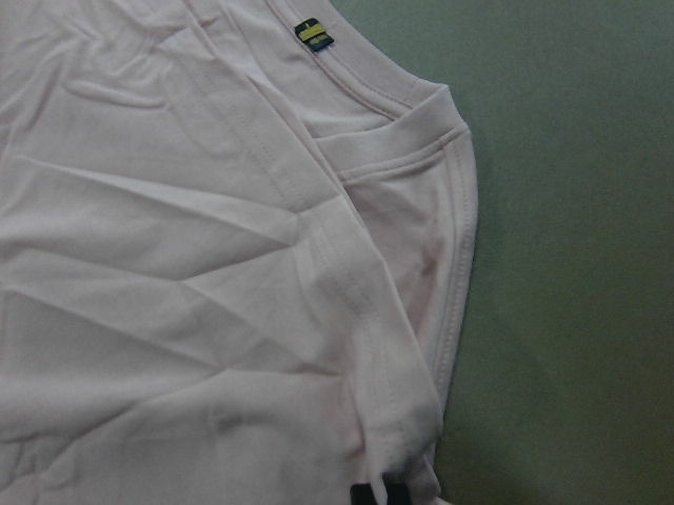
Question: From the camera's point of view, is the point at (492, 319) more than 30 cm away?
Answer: no

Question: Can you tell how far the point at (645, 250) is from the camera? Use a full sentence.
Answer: The estimated depth of the point at (645, 250) from the camera is 18.4 cm.

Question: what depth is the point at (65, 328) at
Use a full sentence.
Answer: The depth of the point at (65, 328) is 18.7 cm.

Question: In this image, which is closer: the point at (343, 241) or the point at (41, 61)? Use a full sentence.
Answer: Weighing the point at (343, 241) against the point at (41, 61) for camera distance, the nearer is the point at (343, 241).

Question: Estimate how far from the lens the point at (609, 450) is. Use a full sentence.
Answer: Along the camera's viewing axis, the point at (609, 450) is 16.4 cm out.

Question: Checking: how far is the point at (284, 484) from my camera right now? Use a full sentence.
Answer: The distance from the camera to the point at (284, 484) comes out to 16.6 cm.

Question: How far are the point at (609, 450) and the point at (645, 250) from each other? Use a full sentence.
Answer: The straight-line distance between the point at (609, 450) and the point at (645, 250) is 7.5 cm.

